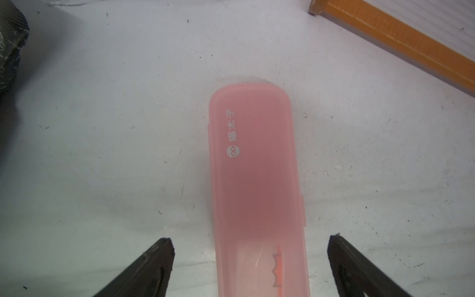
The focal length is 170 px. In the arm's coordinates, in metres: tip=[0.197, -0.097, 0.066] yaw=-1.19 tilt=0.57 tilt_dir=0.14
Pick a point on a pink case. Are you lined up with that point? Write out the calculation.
Pink case: pixel (258, 200)
Going straight down, the gripper lands at: (236, 216)
Error right in the image ≈ 0.018 m
Error up in the image ≈ 0.013 m
Image right, in the arm's axes = (cos(yaw), sin(yaw)) = (cos(-1.19), sin(-1.19)) = (0.372, -0.928)
Image up, in the arm's axes = (-sin(yaw), cos(yaw)) = (0.928, 0.372)
Move = error right · image right + error up · image up = 0.018 · (0.372, -0.928) + 0.013 · (0.928, 0.372) = (0.019, -0.012) m
Target = tip + move = (0.197, -0.097) + (0.019, -0.012) = (0.216, -0.109) m
Distance to move = √(0.019² + (-0.012)²) = 0.022 m
Lined up (within 0.02 m)? 0.022 ≥ 0.02, so no
